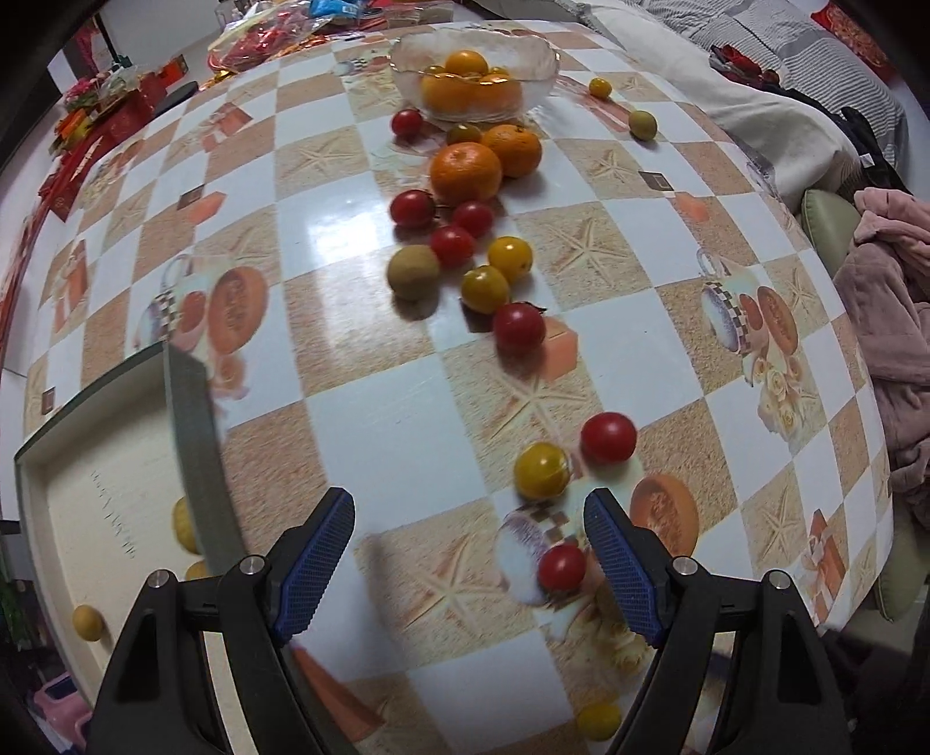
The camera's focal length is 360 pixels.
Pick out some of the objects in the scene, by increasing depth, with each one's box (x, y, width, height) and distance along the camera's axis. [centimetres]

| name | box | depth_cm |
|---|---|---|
| red cherry tomato | [538, 543, 48, 49] | 12.6 |
| yellow cherry tomato | [514, 441, 56, 60] | 13.1 |
| red cherry tomato | [581, 412, 56, 51] | 13.7 |
| red cherry tomato | [492, 302, 54, 52] | 14.3 |
| brownish green fruit | [387, 245, 53, 56] | 14.6 |
| yellow cherry tomato | [461, 265, 49, 50] | 15.0 |
| yellow cherry tomato | [488, 236, 45, 47] | 15.5 |
| red cherry tomato | [429, 225, 46, 43] | 15.5 |
| red cherry tomato | [389, 190, 47, 38] | 15.9 |
| red cherry tomato | [452, 201, 42, 37] | 16.1 |
| yellow cherry tomato | [446, 123, 36, 22] | 17.6 |
| red cherry tomato | [390, 109, 34, 30] | 18.1 |

